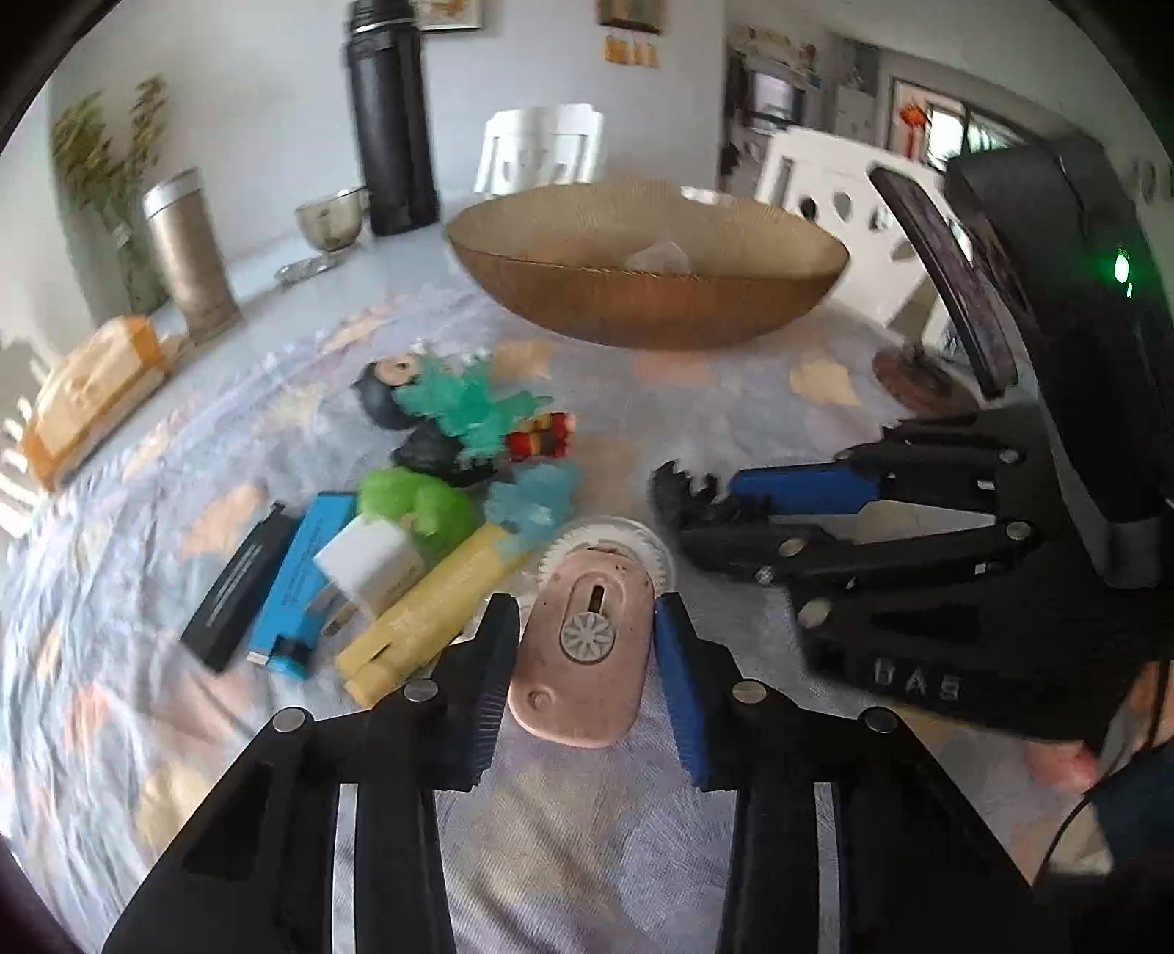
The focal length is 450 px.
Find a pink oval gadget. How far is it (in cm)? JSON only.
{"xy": [580, 683], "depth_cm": 10.7}
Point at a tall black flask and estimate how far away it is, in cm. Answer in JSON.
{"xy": [389, 125], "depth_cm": 39.7}
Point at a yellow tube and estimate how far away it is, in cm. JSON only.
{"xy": [434, 610], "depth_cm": 13.7}
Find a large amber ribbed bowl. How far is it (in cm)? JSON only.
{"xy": [646, 294], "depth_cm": 17.6}
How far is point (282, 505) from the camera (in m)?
0.168
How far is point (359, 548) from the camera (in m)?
0.136
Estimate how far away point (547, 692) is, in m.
0.106
